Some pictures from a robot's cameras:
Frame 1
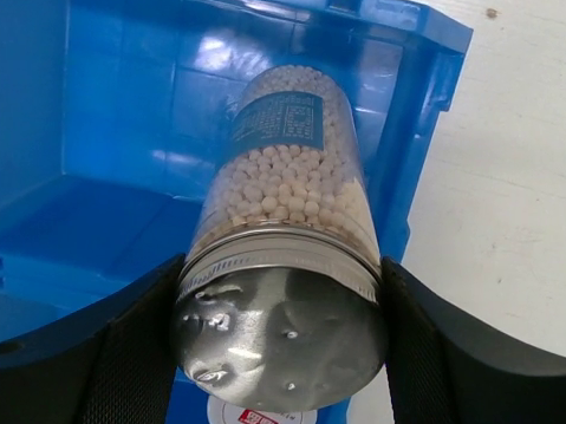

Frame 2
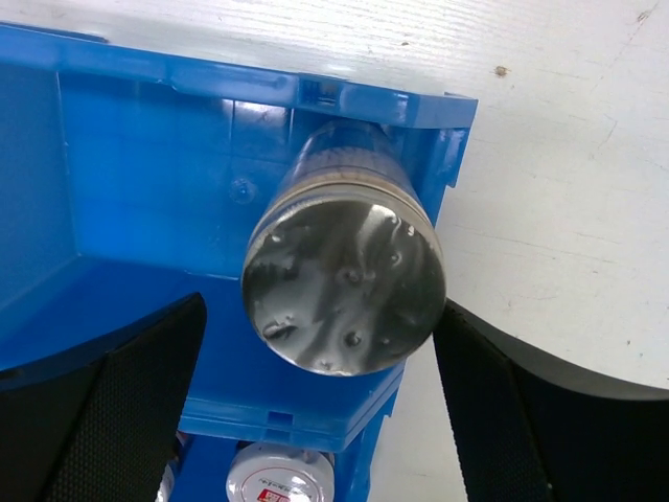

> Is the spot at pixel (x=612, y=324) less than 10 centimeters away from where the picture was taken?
No.
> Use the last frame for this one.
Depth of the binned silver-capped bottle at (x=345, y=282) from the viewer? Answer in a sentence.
From where the picture was taken, the binned silver-capped bottle at (x=345, y=282) is about 11.1 centimeters away.
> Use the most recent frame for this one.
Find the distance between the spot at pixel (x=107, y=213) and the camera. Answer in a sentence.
The spot at pixel (x=107, y=213) appears at a camera distance of 26.4 centimeters.
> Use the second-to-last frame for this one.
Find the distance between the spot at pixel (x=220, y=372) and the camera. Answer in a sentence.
Relative to the camera, the spot at pixel (x=220, y=372) sits at a depth of 11.9 centimeters.
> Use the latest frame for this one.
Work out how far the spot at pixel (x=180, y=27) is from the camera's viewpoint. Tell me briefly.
The depth of the spot at pixel (x=180, y=27) is 22.1 centimeters.
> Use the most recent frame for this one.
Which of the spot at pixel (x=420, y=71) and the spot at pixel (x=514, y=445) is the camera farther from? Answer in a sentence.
Between the spot at pixel (x=420, y=71) and the spot at pixel (x=514, y=445), the one lying at greater depth is the spot at pixel (x=420, y=71).
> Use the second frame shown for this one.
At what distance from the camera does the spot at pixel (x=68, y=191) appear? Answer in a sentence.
Relative to the camera, the spot at pixel (x=68, y=191) sits at a depth of 25.6 centimeters.
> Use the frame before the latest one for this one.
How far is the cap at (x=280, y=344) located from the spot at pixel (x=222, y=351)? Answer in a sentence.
The straight-line distance between the cap at (x=280, y=344) and the spot at pixel (x=222, y=351) is 1.5 centimeters.
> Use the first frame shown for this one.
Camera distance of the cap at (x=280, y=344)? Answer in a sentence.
Seen from the camera, the cap at (x=280, y=344) lies at a depth of 11.6 centimeters.
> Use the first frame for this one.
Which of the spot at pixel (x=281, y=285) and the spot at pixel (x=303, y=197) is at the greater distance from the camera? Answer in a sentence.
Between the spot at pixel (x=281, y=285) and the spot at pixel (x=303, y=197), the one lying at greater depth is the spot at pixel (x=303, y=197).
